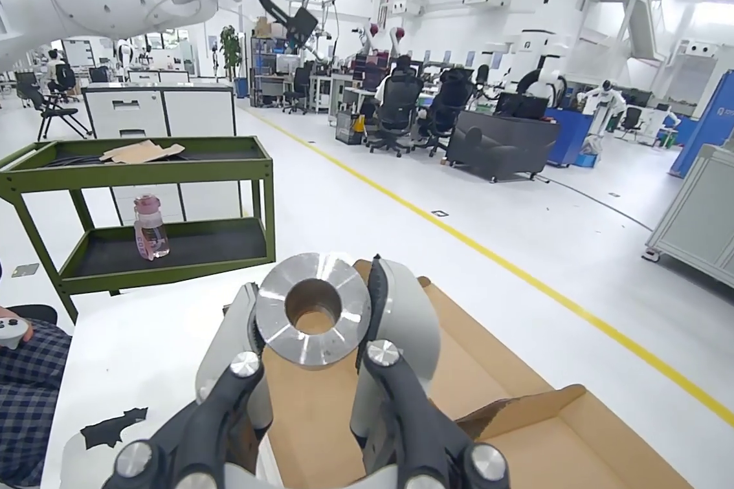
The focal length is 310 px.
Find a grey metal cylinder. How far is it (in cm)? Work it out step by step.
Location: (311, 282)
Edges: (267, 274), (358, 343)
Apparent size = √((358 - 267)² + (343 - 274)²) = 114 px
True size ≈ 4.1 cm
Depth = focal length · true size / apparent size = 310 · 4.1 / 114 = 11.1 cm
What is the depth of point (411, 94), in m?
3.35
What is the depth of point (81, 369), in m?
0.49
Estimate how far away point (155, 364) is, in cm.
49.8
